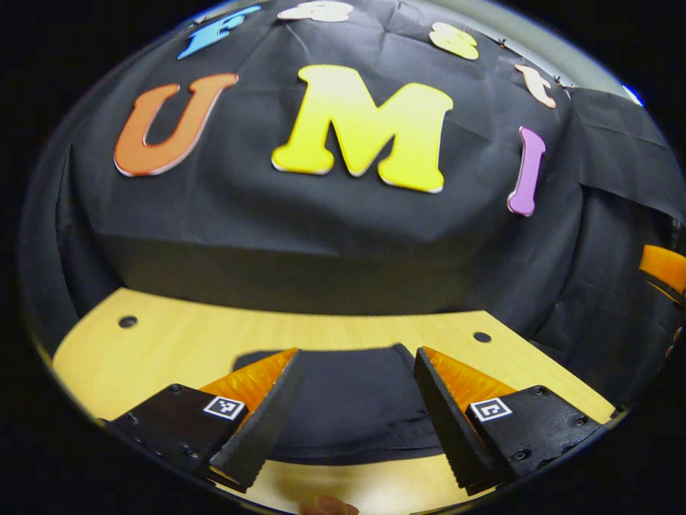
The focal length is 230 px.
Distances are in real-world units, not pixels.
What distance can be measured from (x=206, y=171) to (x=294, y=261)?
0.26 metres

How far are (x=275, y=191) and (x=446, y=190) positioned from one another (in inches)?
12.89

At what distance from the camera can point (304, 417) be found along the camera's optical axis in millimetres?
239

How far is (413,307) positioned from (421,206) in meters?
0.29

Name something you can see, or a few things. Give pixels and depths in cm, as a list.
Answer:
- wooden table (189,343): 34.2 cm

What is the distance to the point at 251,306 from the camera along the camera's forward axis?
458 millimetres

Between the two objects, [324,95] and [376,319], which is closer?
[324,95]

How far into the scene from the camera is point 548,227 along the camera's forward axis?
494 millimetres

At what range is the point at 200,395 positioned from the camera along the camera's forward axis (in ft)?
0.21

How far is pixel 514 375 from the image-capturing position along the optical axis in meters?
0.33

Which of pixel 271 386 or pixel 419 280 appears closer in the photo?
pixel 271 386

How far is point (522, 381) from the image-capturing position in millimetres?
299

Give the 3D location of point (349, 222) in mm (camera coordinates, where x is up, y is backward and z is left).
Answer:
(70, -404, -12)

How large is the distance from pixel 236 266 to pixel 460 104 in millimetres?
609

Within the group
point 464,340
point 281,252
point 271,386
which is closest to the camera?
point 271,386

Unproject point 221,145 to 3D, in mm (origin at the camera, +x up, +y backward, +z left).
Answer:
(228, -325, 226)

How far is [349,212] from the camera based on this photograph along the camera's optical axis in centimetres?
39.7

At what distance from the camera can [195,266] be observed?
0.39m
